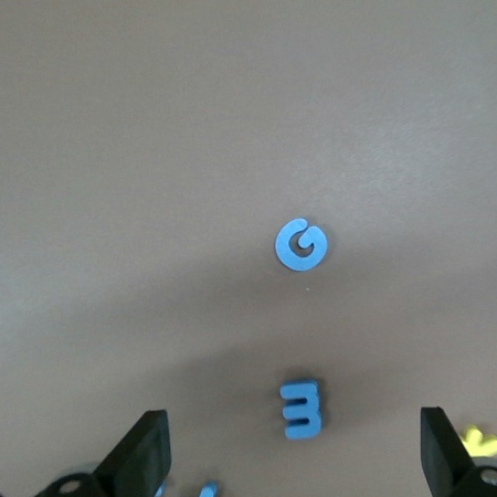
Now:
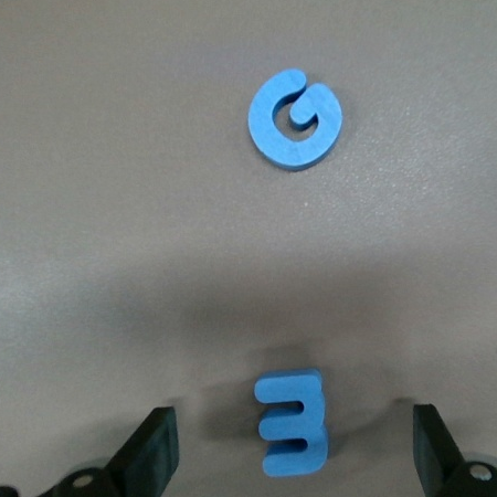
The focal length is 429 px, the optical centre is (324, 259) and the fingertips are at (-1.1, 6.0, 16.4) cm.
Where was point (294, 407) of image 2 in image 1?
[302, 400]
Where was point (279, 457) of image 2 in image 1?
[294, 428]
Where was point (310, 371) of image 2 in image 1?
[311, 381]
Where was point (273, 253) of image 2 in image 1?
[287, 316]
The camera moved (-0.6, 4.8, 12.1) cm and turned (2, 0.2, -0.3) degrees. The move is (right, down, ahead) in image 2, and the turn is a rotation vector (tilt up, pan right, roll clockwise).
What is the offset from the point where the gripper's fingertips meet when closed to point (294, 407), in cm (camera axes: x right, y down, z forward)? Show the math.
Match in image 1: (302, 400)
Lens distortion: small
Without the rotation = (302, 400) rotated by (-2, -0.2, 0.3) degrees = (299, 417)
Parallax in y = 417 - 407 = 10 px
Pixels from centre = 417 - 259 = 158 px
Depth = (focal length * move down - pixels from centre * move ahead) / parallax = (429 * 4.8 - 158 * 12.1) / 10 = (2059.2 - 1911.8) / 10 = 147.4 / 10 = 14.7 cm
Right of the camera = (x - centre x) * depth / focal length = (294 - 324) * 14.7 / 429 = -1.0 cm
Down from the camera = (y - centre y) * depth / focal length = (407 - 259) * 14.7 / 429 = 5.1 cm
Offset = (right, down, depth) - fingertips = (-1.0, 5.1, 14.7) - (-1.1, 6.0, 16.4) = (0.1, -0.9, -1.7) cm
Between the fingers? yes
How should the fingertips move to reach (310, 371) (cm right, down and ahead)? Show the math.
Match in image 1: (311, 381)
Lens distortion: small
Without the rotation = (311, 381) rotated by (-2, -0.2, 0.3) degrees = (309, 397)
Parallax in y = 397 - 371 = 26 px
Pixels from centre = 397 - 259 = 138 px
Depth = (focal length * move down - pixels from centre * move ahead) / parallax = (429 * 4.8 - 138 * 12.1) / 26 = (2059.2 - 1669.8) / 26 = 389.4 / 26 = 15.0 cm
Right of the camera = (x - centre x) * depth / focal length = (310 - 324) * 15.0 / 429 = -0.5 cm
Down from the camera = (y - centre y) * depth / focal length = (371 - 259) * 15.0 / 429 = 3.9 cm
Offset = (right, down, depth) - fingertips = (-0.5, 3.9, 15.0) - (-1.1, 6.0, 16.4) = (0.6, -2.1, -1.4) cm
Between the fingers? no
